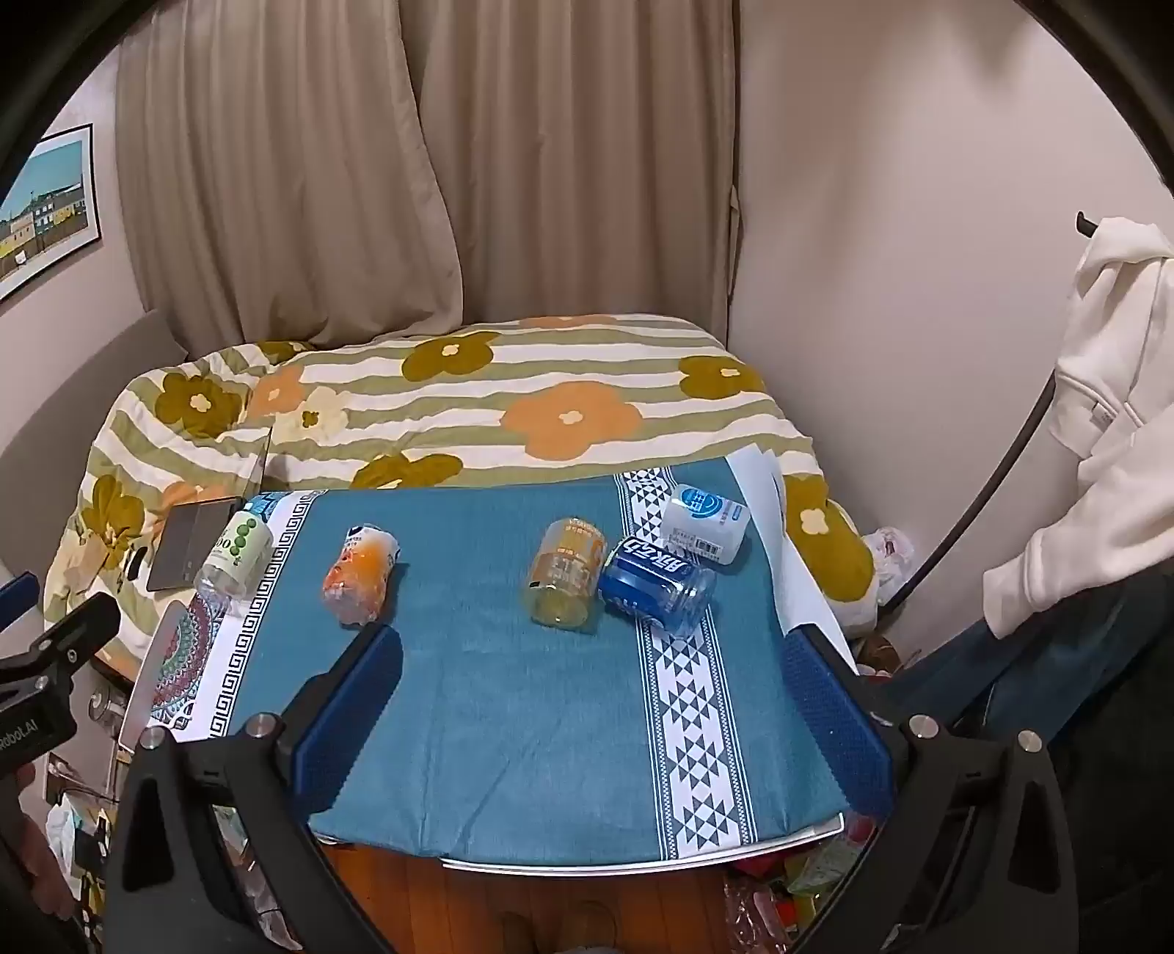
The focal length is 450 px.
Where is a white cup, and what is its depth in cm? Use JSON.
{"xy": [704, 519], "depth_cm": 40.5}
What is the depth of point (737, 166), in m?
1.106
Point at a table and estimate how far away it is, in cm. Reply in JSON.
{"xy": [639, 864], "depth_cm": 23.5}
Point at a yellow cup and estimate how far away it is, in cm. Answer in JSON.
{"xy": [563, 572], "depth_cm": 36.0}
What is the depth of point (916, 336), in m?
0.631
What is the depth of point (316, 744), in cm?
6.2
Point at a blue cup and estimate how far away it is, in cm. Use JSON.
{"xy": [656, 582], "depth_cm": 35.2}
